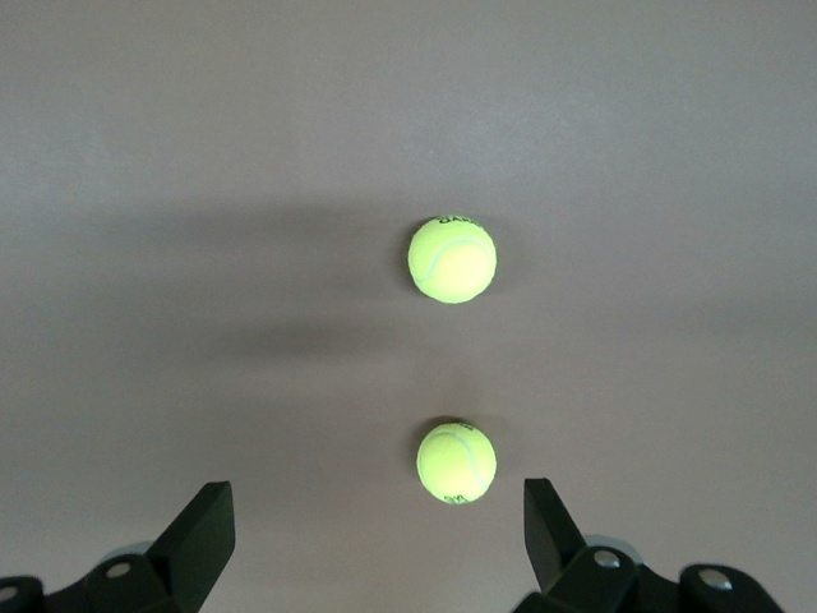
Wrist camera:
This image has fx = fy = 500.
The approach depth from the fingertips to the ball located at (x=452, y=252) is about 20.2 cm.
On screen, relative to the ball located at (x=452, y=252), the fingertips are lower.
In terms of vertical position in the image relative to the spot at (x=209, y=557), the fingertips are further up.
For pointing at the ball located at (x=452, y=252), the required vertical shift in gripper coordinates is up.
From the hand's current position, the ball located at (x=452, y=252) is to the right.
